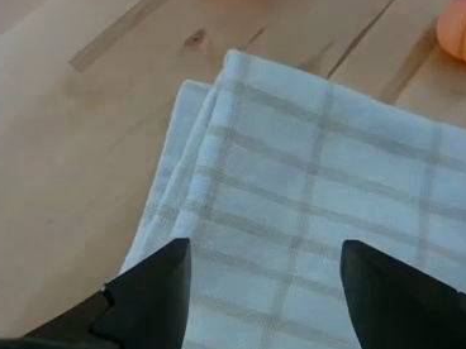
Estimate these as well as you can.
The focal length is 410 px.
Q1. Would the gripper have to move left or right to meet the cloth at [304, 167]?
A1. right

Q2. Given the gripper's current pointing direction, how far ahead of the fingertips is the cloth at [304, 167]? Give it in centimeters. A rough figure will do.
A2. 11 cm

